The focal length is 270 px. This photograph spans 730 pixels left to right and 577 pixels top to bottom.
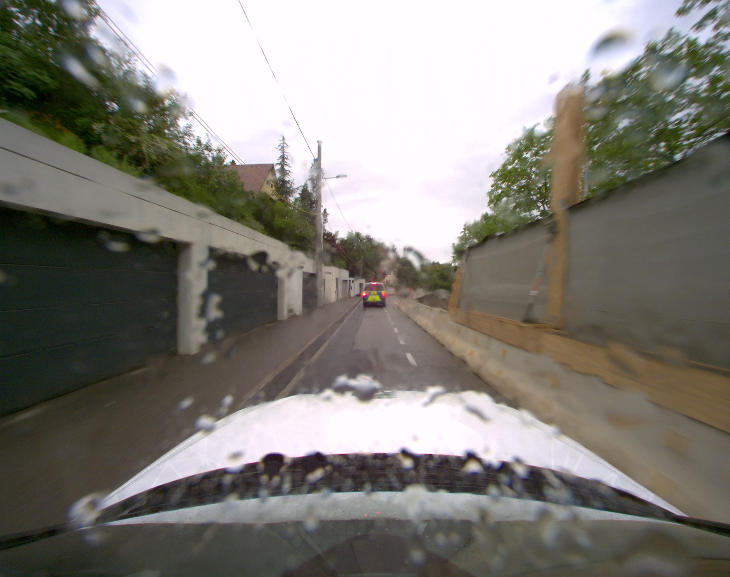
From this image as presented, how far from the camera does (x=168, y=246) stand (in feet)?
17.0

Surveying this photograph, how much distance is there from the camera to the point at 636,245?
2.56m

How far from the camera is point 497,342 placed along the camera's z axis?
4.45 meters

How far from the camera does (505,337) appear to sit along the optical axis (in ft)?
13.7

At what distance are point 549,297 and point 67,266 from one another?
21.0ft

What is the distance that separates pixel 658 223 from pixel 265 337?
7739mm

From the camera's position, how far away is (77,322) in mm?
3630

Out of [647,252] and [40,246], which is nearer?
[647,252]

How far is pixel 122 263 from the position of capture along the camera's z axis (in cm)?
424

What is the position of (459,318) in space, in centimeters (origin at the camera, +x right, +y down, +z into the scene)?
(211, 74, 648)

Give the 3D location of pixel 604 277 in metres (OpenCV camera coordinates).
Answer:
(2.49, -0.09, 2.91)

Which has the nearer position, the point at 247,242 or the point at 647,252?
the point at 647,252

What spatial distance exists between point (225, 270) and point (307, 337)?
2858mm

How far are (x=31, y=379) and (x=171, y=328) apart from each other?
221 cm

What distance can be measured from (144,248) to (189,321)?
161 cm

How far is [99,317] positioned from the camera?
3.94 meters

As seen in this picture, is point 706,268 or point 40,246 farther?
point 40,246

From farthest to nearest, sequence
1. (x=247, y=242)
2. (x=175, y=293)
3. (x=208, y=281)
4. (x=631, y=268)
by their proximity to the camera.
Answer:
(x=247, y=242) > (x=208, y=281) > (x=175, y=293) > (x=631, y=268)

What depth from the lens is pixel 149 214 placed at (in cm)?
442

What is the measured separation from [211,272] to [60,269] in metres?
2.92

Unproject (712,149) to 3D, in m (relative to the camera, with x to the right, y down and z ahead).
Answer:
(2.51, -1.00, 2.01)

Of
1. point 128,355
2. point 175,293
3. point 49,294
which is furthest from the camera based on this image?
point 175,293

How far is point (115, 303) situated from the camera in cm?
419
